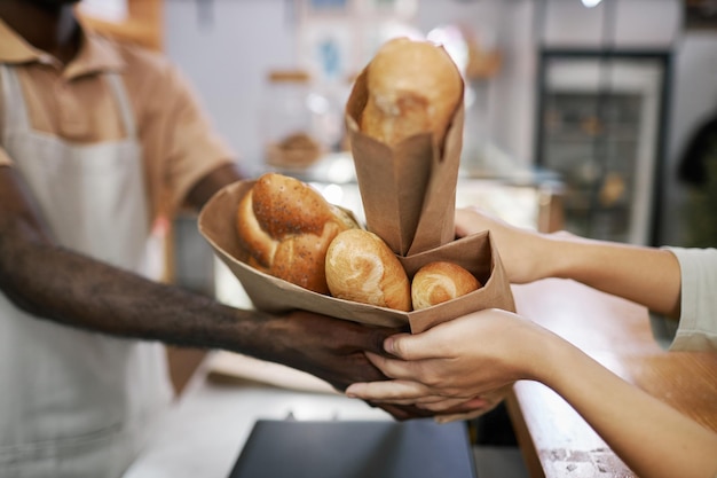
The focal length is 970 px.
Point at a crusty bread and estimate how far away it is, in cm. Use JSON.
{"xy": [289, 229], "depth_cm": 90.8}
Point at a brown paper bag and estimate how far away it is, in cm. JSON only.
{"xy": [348, 310], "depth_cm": 87.4}
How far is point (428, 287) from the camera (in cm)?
85.7
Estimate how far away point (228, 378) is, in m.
1.348
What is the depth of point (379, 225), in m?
0.875
